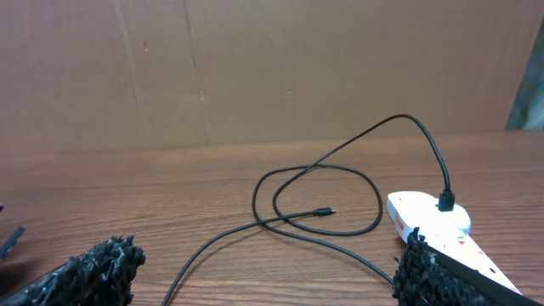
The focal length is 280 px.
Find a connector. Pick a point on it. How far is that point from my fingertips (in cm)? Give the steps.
Where the fingertips would meet: pixel (268, 253), depth ≈ 9.5 cm
Connector: pixel (446, 199), depth ≈ 28.8 cm
Forward = object depth - fingertip depth = 28.8 - 9.5 = 19.3 cm
Right of the fingertips ≈ 18.6 cm
Down from the fingertips ≈ 1.5 cm
Total distance = √(forward² + right² + down²) = √(19.3² + 18.6² + 1.5²) = 26.8 cm
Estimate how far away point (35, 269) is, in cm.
34.0
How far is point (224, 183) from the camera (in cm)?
49.1
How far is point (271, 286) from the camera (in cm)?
29.2
